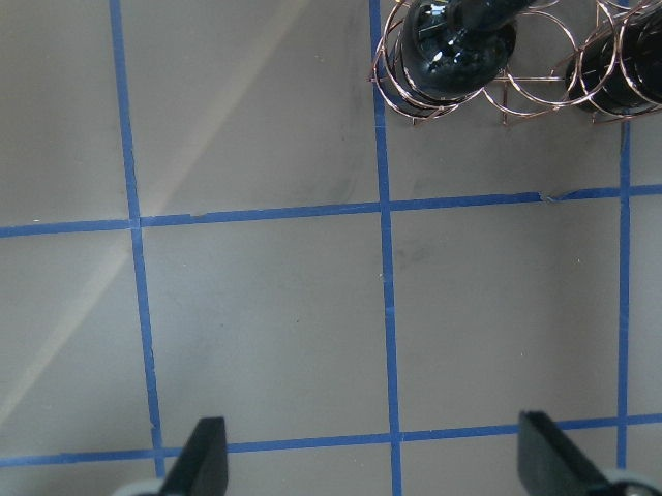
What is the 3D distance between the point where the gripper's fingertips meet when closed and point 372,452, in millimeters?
372

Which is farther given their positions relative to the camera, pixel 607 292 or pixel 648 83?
pixel 607 292

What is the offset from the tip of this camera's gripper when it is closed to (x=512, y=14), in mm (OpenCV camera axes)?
(76, -174, 76)

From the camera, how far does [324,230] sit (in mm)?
469

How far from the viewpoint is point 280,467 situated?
0.50m

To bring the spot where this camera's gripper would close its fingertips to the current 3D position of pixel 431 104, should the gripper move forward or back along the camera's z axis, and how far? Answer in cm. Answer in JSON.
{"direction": "forward", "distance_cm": 19.5}

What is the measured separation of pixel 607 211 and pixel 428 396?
0.26m

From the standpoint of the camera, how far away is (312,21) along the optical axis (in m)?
0.45

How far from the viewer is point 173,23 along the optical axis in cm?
44.5

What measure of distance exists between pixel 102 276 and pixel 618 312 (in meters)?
0.52

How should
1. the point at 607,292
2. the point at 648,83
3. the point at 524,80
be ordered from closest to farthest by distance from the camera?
the point at 648,83 → the point at 524,80 → the point at 607,292

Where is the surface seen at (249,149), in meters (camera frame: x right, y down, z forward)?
(-0.084, -0.092, 0.459)

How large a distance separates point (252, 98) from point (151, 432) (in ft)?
1.15

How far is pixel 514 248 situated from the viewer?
475mm

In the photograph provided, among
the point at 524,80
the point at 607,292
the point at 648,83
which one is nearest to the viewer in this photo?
the point at 648,83

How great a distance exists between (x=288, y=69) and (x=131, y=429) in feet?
1.29

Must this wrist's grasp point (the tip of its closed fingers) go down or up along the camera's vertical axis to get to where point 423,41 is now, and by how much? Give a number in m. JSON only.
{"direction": "up", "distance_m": 0.185}

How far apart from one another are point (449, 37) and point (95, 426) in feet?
1.59

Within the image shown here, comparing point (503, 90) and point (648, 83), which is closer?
point (648, 83)

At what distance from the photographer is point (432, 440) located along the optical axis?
19.53 inches

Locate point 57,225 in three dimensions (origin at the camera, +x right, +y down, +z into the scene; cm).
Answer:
(-27.3, -1.8, 46.4)

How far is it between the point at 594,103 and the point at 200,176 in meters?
0.36

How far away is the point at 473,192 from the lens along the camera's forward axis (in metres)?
0.47

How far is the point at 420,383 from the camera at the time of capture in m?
0.49

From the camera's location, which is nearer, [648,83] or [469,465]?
[648,83]

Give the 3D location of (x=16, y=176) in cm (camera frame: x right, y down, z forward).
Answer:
(-31.0, -6.6, 45.9)

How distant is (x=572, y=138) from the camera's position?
1.520ft
